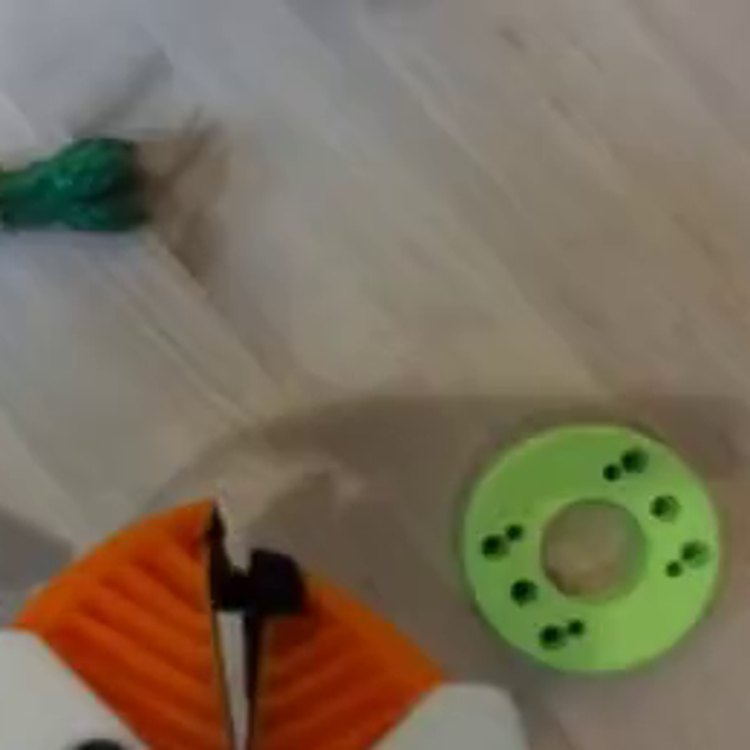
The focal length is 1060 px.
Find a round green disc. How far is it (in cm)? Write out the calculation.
Location: (578, 462)
Edges: (462, 549), (719, 549)
Size in the image = 719 - 462 = 257 px
Physical size ~ 8.8 cm
Depth = focal length * physical size / size in the image = 1060 * 8.8 / 257 = 36.3 cm
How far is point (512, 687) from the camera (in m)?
0.396
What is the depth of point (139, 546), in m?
0.191
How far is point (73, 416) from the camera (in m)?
0.407
